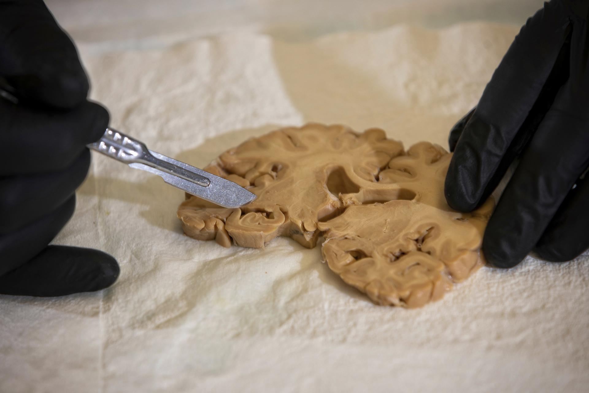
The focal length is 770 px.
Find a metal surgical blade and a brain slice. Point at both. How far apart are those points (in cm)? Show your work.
Metal surgical blade: at (172, 169), depth ≈ 29.8 cm
Brain slice: at (350, 208), depth ≈ 30.6 cm
Gap across the image ≈ 7.1 cm
Depth gap = 30.6 - 29.8 = 0.8 cm
Distance = sqrt(gap across the image^2 + depth gap^2) = sqrt(7.1^2 + 0.8^2) = 7.1 cm
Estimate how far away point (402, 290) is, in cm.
27.6
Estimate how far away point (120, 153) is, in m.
0.288
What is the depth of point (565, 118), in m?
0.280
